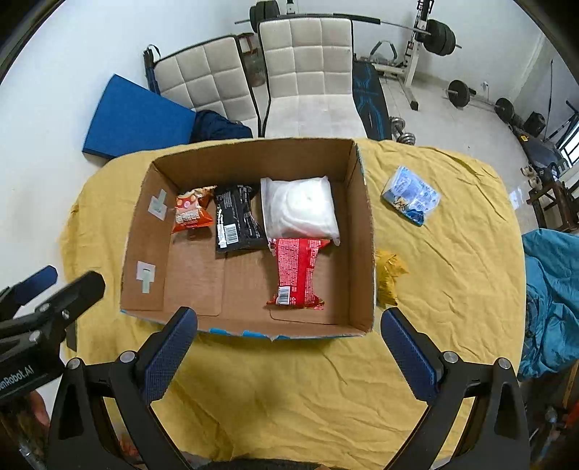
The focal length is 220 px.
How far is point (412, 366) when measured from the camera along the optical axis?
0.07 m

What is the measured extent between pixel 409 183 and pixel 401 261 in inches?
5.66

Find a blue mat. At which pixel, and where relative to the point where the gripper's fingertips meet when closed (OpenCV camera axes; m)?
(133, 119), offset (-0.533, -0.474, 0.409)

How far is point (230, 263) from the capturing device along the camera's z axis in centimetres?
36.3

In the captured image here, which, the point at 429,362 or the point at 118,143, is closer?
the point at 429,362

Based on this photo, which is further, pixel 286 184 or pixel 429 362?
pixel 286 184

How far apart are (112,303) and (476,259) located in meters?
0.75

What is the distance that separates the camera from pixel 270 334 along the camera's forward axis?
8.79 inches

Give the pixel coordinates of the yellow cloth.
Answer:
[452,271]

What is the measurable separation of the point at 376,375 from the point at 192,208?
0.40 meters

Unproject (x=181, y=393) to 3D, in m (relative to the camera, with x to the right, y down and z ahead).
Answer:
(-0.191, 0.266, 0.302)

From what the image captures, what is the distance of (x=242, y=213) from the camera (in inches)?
14.27

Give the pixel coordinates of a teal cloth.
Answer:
[553,296]

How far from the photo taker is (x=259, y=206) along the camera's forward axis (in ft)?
1.26

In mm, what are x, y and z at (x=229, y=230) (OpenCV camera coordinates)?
(-95, -24, 356)

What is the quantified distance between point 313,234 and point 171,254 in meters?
0.26

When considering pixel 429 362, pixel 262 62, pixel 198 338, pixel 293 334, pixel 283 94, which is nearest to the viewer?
pixel 429 362

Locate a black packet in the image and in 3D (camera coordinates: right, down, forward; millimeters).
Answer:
[236,221], at (-85, -40, 360)

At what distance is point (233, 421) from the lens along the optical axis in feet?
0.93

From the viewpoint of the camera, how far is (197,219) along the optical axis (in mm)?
341

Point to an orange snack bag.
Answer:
(189, 212)

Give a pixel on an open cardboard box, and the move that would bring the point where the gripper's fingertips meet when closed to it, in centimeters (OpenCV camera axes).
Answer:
[361, 235], offset (9.5, -4.9, 15.1)

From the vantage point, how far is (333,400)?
0.936ft
